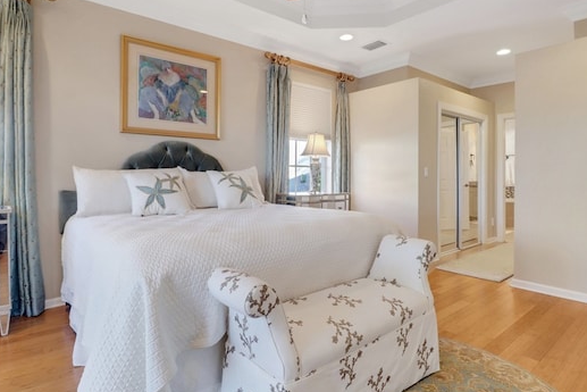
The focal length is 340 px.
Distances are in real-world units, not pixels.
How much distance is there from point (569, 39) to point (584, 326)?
11.2 ft

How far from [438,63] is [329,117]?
1.76 metres

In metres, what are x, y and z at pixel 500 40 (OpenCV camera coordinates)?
(2.50, -1.88, 4.05)

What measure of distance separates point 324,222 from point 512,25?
3357 mm

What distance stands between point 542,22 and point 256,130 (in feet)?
10.9

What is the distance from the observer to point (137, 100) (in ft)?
10.4

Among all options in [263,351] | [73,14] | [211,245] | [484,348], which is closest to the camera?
[263,351]

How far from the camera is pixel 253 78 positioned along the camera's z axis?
399 cm

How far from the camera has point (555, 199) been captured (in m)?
3.15

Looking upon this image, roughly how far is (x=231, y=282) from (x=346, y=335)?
0.54m

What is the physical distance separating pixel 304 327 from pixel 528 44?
185 inches

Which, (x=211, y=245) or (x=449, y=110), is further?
(x=449, y=110)

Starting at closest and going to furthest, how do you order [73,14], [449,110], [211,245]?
[211,245], [73,14], [449,110]

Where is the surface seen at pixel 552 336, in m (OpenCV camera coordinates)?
(1.78, 0.97, 2.32)

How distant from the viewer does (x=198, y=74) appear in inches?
139

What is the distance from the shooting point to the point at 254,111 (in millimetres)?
4022

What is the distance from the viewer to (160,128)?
131 inches

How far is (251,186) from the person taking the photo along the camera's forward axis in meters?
3.19

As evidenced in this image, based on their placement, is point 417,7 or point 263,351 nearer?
point 263,351

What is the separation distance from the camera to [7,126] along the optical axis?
250 cm

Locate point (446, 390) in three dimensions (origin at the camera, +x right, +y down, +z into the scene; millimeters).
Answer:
(782, 991, 1722)

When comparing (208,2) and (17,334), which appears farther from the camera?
(208,2)

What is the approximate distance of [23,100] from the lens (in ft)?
8.39
